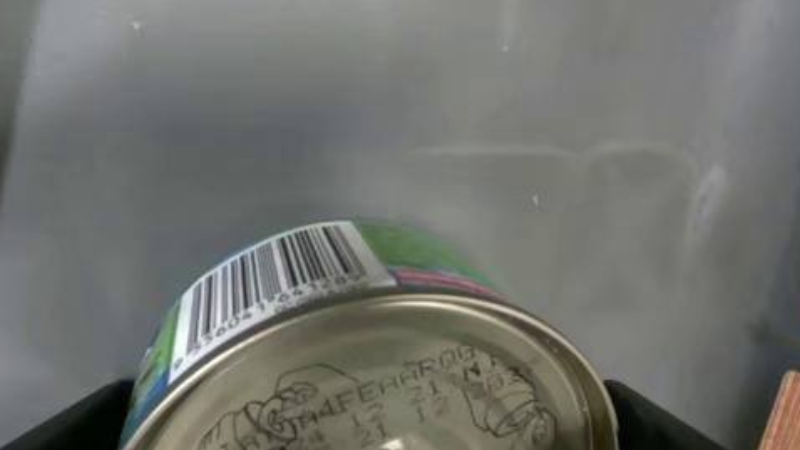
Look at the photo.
[request] teleop check: sideways distance from claw to the barcoded tin at pixel (x=362, y=370)?
[reply] right by 0.001 metres
[request] Work out how far the barcoded tin at pixel (x=362, y=370) is from the camera's viewpoint.
[reply] 0.066 metres
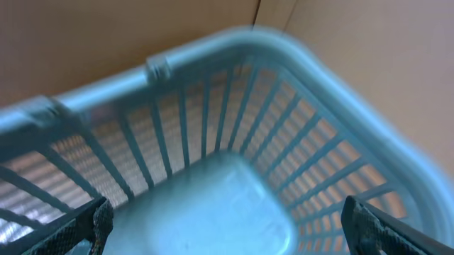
[request] teleop check: sideways distance from claw to the blue basket at pixel (x=284, y=49)?
[reply] right by 0.071 metres
[request] Work out how far the blue basket at pixel (x=284, y=49) is from the camera's viewpoint.
[reply] 0.284 metres
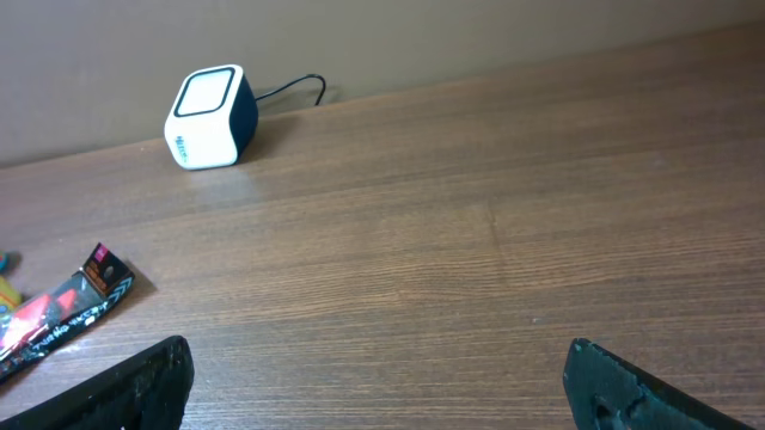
[request] teleop check: sideways distance from claw to the packet at pixel (x=60, y=313)?
[reply] left by 0.258 metres
[request] Work out how far the packet at pixel (x=60, y=313) is from the camera's viewpoint.
[reply] 0.310 metres
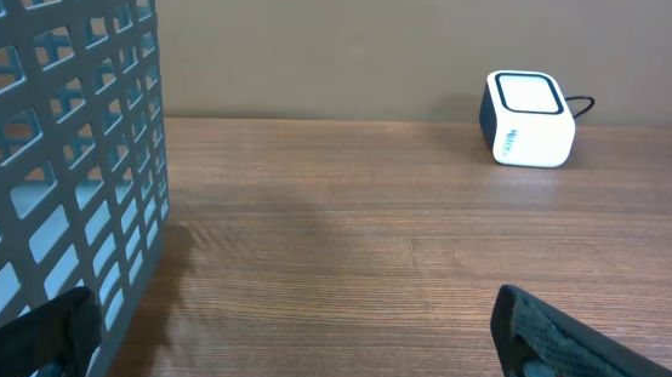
[request] teleop check: sideways distance from claw to the basket at pixel (x=41, y=131)?
[reply] left by 0.101 metres
[request] Work out how far the basket at pixel (x=41, y=131) is from the camera's viewpoint.
[reply] 0.156 metres
